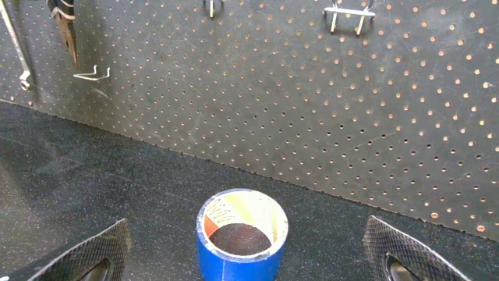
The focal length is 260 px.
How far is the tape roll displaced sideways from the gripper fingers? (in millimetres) 13 millimetres to the left
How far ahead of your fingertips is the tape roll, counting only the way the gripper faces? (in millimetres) about 149 millimetres
